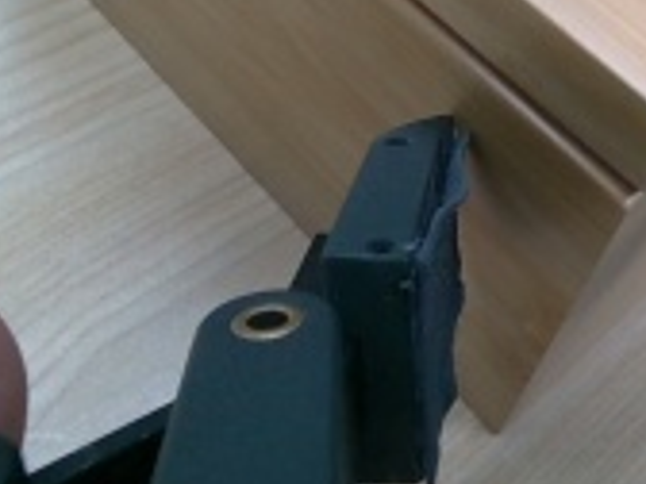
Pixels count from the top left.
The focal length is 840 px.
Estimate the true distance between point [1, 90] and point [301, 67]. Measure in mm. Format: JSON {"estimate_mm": 89}
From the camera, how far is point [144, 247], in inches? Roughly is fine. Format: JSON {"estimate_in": 7}
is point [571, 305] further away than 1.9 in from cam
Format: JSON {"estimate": true}
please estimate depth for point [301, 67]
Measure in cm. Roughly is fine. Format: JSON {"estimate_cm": 13}
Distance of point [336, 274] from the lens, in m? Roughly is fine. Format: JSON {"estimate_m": 0.07}
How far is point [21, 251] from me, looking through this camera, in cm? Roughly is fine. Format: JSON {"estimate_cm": 17}
